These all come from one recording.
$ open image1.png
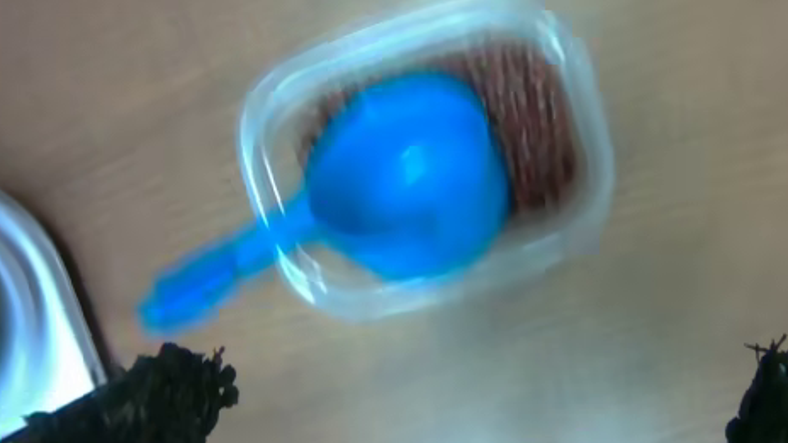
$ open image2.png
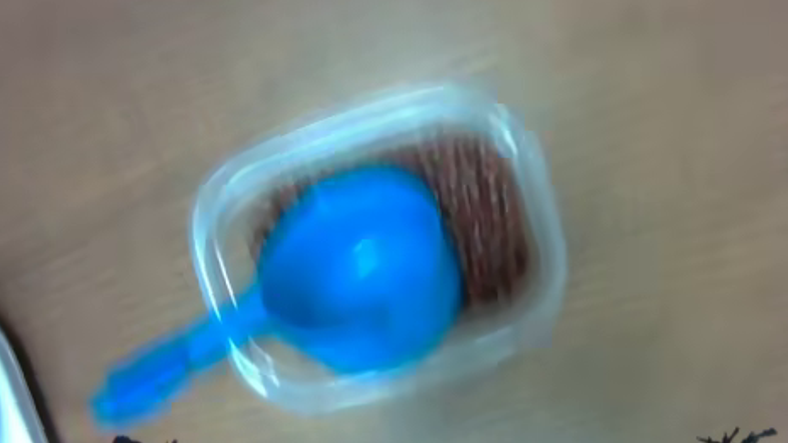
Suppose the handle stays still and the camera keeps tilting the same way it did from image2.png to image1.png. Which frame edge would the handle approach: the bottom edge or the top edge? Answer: the top edge
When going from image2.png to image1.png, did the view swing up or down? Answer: down
